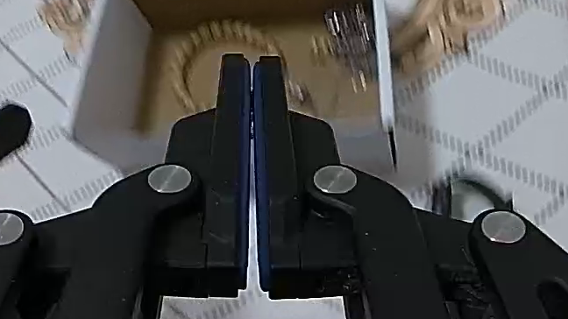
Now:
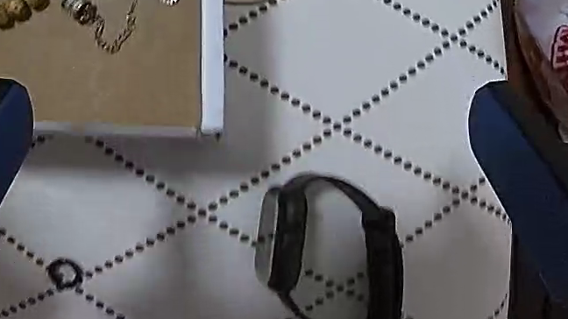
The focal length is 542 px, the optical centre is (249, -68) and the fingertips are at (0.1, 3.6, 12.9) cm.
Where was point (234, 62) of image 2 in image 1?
[403, 123]
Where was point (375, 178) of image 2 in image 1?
[503, 184]
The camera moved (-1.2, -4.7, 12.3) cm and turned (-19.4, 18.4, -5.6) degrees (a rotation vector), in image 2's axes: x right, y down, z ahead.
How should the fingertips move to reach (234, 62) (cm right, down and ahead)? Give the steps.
Match in image 1: (403, 123)
Lens distortion: too large to triangulate
Depth by eye ≈ 21.5 cm
Right of the camera = (x - centre x) × depth / focal length = (234 - 249) × 21.5 / 542 = -0.6 cm
Down from the camera = (y - centre y) × depth / focal length = (62 - (-68)) × 21.5 / 542 = 5.2 cm
From the fingertips = (right, down, depth) - fingertips = (-0.6, 5.2, 21.5) - (0.1, 3.6, 12.9) = (-0.7, 1.6, 8.6) cm
Between the fingers? no
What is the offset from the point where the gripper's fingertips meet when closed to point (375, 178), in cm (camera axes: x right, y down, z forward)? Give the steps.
Match in image 1: (503, 184)
Lens distortion: too large to triangulate
Depth by eye ≈ 19.8 cm
Right of the camera ≈ 5.1 cm
Down from the camera ≈ 9.9 cm
From the fingertips = (right, down, depth) - fingertips = (5.1, 9.9, 19.8) - (0.1, 3.6, 12.9) = (5.0, 6.3, 6.9) cm
Between the fingers? no
